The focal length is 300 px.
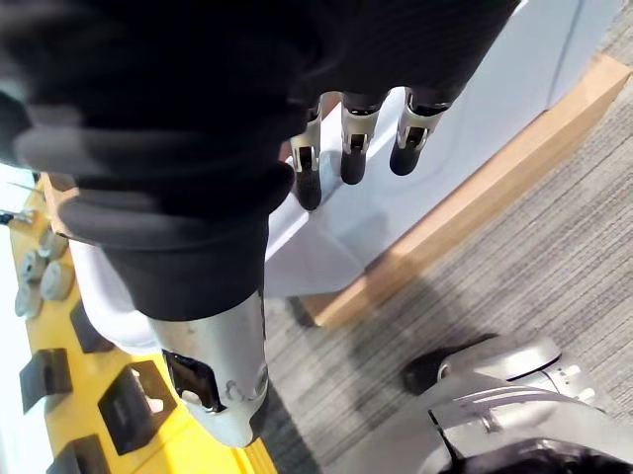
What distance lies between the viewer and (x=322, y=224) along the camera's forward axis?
9.24 inches

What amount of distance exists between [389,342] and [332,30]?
608mm

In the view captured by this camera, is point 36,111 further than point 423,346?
No

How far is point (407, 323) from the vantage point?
23.13 inches

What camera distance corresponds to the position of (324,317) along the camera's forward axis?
0.46 meters

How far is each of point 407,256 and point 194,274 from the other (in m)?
0.43

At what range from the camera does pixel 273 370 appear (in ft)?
2.27

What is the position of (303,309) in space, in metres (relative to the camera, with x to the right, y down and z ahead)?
(-0.013, 0.142, 0.689)

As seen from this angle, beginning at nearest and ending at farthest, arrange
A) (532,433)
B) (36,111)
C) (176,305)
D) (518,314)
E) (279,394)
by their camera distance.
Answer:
(36,111) → (176,305) → (532,433) → (518,314) → (279,394)

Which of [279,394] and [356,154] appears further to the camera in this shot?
[279,394]

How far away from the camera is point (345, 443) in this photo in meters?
0.59

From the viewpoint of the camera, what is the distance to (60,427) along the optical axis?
61.7cm

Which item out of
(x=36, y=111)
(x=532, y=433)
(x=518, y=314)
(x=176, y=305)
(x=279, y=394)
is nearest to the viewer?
(x=36, y=111)

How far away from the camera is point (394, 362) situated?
1.915ft

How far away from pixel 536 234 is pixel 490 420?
51.5 centimetres

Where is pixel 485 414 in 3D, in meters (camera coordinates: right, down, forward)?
(0.079, 0.075, 0.136)

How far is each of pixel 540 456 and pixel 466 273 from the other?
19.35 inches

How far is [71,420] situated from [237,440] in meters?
0.75

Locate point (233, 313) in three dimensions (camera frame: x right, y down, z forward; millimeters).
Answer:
(-18, 16, 74)

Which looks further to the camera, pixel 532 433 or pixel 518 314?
pixel 518 314

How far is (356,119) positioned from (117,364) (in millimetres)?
661

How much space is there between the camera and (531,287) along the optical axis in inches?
20.25

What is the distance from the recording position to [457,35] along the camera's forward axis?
0.06 meters
